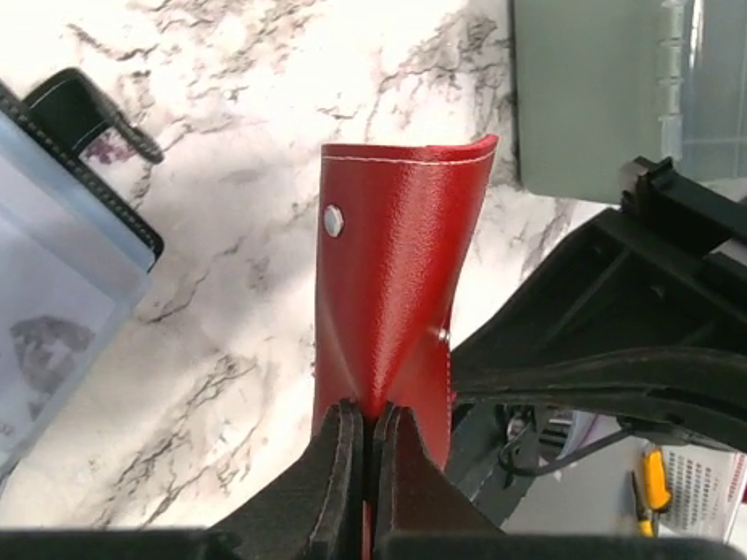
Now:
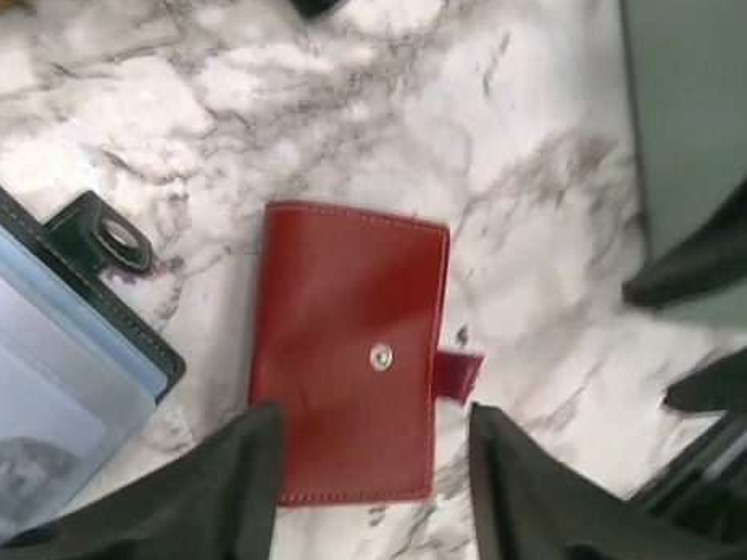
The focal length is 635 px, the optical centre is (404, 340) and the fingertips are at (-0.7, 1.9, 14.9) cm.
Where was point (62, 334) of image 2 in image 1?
[66, 216]
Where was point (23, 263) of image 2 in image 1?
[20, 145]
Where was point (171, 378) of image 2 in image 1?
[156, 254]
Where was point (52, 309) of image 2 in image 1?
[53, 191]
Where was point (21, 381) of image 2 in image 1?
[38, 263]
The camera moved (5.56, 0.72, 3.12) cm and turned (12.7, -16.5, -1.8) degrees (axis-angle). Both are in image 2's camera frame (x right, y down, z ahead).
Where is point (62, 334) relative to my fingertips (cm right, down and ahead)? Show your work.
Same point in image 1: (66, 216)
Lens distortion: small
Without the rotation = (66, 216) rotated by (-12.7, 16.5, 1.8) degrees = (280, 358)
Parallax in x = 280 − 62 = 218 px
Pixels from centre = 280 − 404 = -124 px
Depth = (focal length × move right − pixels from centre × move ahead) / parallax = (635 × 5.56 − (-124) × 3.12) / 218 = (3530.6 − (-386.88)) / 218 = 3917.48 / 218 = 18.0 cm
Right of the camera = (x − centre x) × depth / focal length = (62 − 404) × 18.0 / 635 = -9.7 cm
Down from the camera = (y − centre y) × depth / focal length = (334 − 340) × 18.0 / 635 = -0.2 cm
From the fingertips = (right, down, depth) − fingertips = (-9.7, -0.2, 18.0) − (-0.7, 1.9, 14.9) = (-9.0, -2.1, 3.1) cm
Would the fingertips close on that exact spot? no
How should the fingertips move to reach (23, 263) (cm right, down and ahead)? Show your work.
Same point in image 1: (20, 145)
Lens distortion: small
Without the rotation = (20, 145) rotated by (-12.7, 16.5, 1.8) degrees = (251, 298)
Parallax in x = 251 − 23 = 228 px
Pixels from centre = 251 − 404 = -153 px
Depth = (focal length × move right − pixels from centre × move ahead) / parallax = (635 × 5.56 − (-153) × 3.12) / 228 = (3530.6 − (-477.36)) / 228 = 4007.96 / 228 = 17.6 cm
Right of the camera = (x − centre x) × depth / focal length = (23 − 404) × 17.6 / 635 = -10.6 cm
Down from the camera = (y − centre y) × depth / focal length = (263 − 340) × 17.6 / 635 = -2.1 cm
From the fingertips = (right, down, depth) − fingertips = (-10.6, -2.1, 17.6) − (-0.7, 1.9, 14.9) = (-9.9, -4.0, 2.7) cm
Would the fingertips close on that exact spot? no
